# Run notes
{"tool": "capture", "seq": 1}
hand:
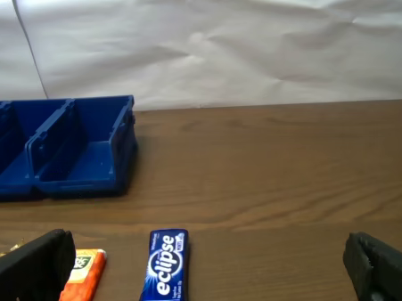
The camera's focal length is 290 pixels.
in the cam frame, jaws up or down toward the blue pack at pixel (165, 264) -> Down.
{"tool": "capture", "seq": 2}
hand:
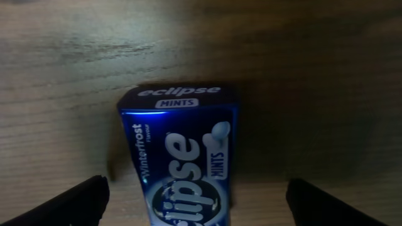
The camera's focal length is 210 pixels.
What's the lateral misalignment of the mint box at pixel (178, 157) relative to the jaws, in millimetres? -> 7 millimeters to the left.
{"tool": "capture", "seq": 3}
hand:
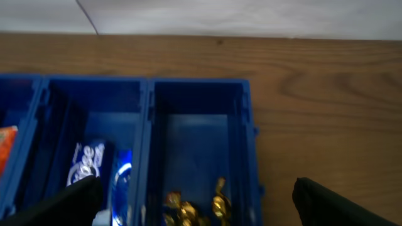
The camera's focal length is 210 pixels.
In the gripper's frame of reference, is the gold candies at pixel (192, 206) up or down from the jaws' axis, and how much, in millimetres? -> 120 millimeters down.
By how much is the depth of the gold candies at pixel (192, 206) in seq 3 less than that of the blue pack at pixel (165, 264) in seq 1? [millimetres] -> 39 millimeters.
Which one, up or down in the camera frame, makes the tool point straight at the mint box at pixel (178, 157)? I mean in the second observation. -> Up.
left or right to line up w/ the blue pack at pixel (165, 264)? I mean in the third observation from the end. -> Left.
